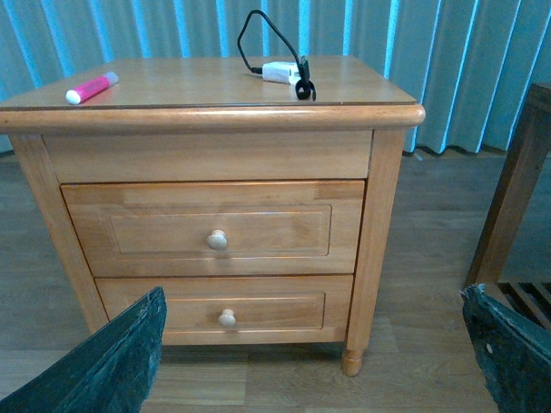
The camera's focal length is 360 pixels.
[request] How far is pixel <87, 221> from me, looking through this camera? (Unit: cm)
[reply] That's 46 cm.
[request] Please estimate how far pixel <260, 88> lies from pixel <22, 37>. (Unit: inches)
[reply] Around 51 in, point to point.
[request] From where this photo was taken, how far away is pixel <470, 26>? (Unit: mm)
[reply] About 1322 mm.
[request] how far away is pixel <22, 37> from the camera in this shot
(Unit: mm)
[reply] Its depth is about 1296 mm.
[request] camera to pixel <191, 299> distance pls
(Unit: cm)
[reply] It's roughly 53 cm from the lens.
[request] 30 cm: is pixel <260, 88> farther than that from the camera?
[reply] yes
